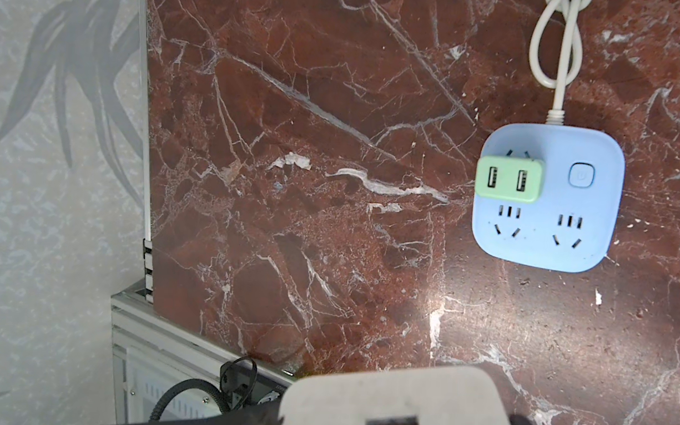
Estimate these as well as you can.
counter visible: Yes
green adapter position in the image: column 510, row 178
